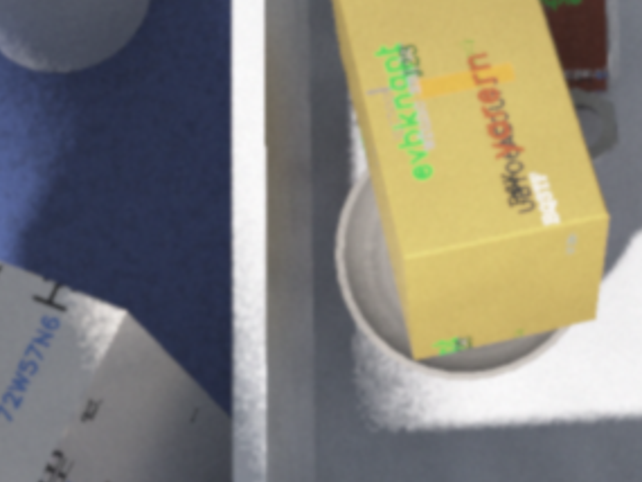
> Which is nearest the camera out of the spot at pixel [467, 422] and the spot at pixel [474, 242]?
a: the spot at pixel [467, 422]
b: the spot at pixel [474, 242]
b
> Which is nearest the camera out of the spot at pixel [620, 411] and the box located at [465, 125]?
a: the box located at [465, 125]
b: the spot at pixel [620, 411]
a
> Which is nearest the camera out of the spot at pixel [149, 480] and the spot at pixel [284, 21]?
a: the spot at pixel [149, 480]
b: the spot at pixel [284, 21]
a
> Is the spot at pixel [625, 104] more distant from the camera than 90 cm?
a: No
b: Yes
a
> Please report the distance between the lens and the spot at pixel [300, 399].
a: 18.9 cm
b: 62.7 cm
c: 10.4 cm
d: 34.4 cm
b
> Tell me the distance between the box located at [465, 125] and the spot at pixel [284, 21].
a: 25.3 cm
b: 15.2 cm
c: 42.0 cm
b
